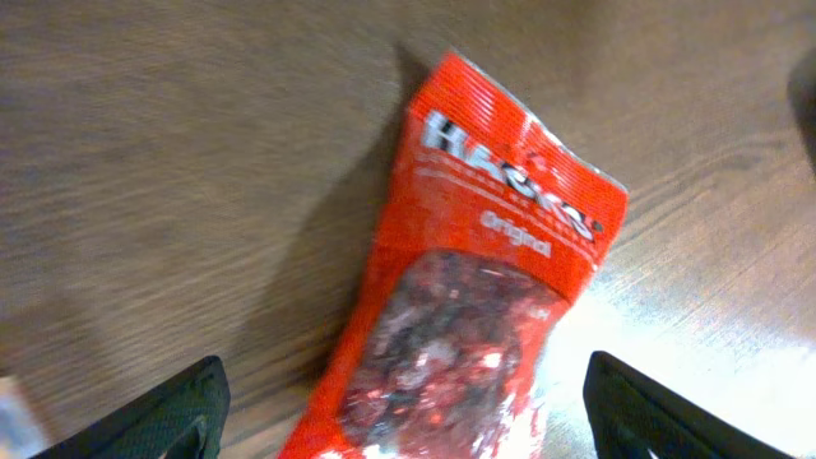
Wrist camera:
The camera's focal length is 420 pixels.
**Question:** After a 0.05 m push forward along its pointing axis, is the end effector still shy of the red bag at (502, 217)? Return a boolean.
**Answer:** true

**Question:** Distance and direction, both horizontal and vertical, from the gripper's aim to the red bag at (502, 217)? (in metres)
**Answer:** right: 0.035 m; up: 0.009 m

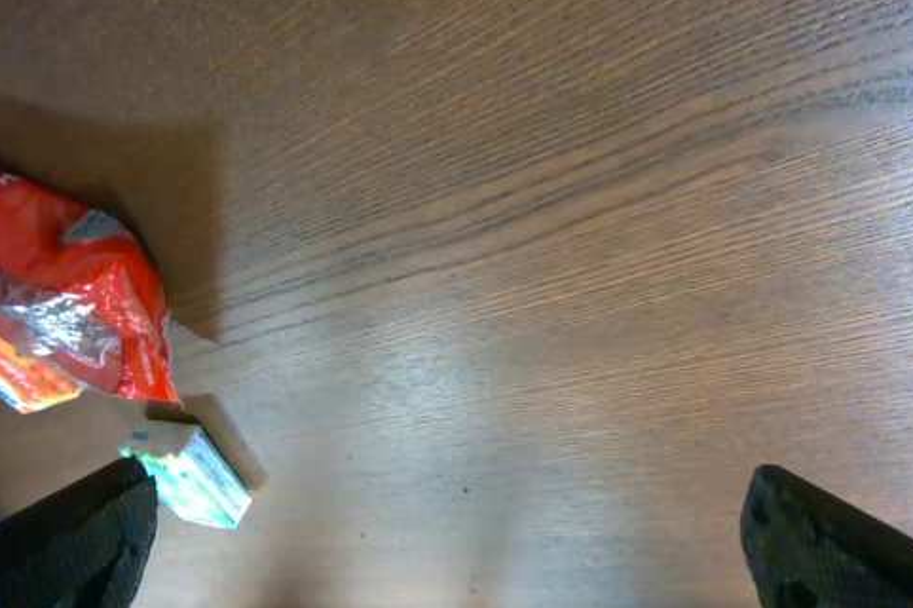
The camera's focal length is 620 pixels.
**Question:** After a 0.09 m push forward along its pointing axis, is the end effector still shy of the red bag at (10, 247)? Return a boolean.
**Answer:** true

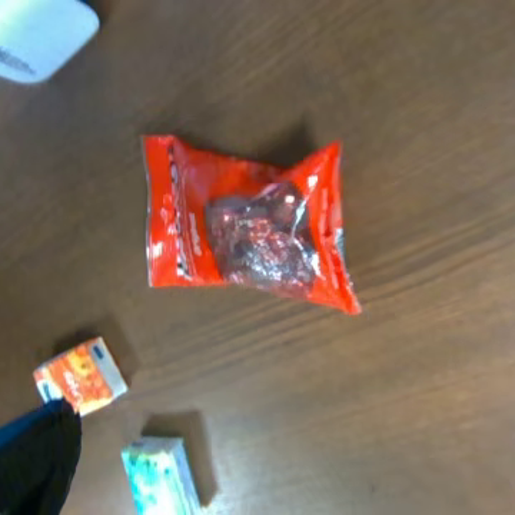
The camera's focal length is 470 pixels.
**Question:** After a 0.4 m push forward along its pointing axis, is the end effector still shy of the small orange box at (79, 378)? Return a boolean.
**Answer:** false

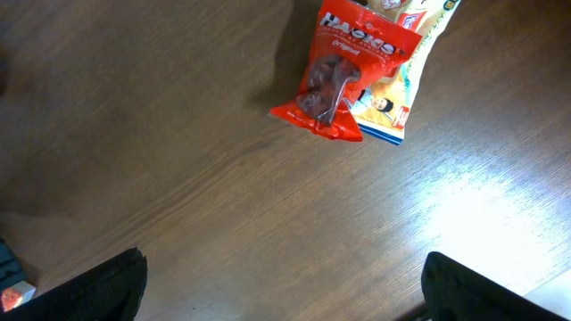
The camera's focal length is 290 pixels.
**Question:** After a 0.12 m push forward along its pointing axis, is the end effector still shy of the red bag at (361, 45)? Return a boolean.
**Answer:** true

